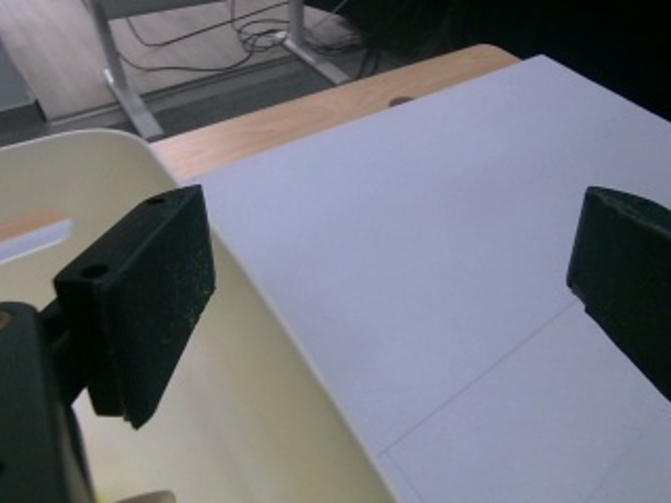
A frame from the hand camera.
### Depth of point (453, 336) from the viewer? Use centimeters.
33.0 cm.

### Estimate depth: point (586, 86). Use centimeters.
60.4 cm.

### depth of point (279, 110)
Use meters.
0.561 m.

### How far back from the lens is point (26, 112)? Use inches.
62.0 in.

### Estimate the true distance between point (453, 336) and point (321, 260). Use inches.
4.7 in.

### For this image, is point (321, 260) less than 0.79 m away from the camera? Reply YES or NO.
YES.

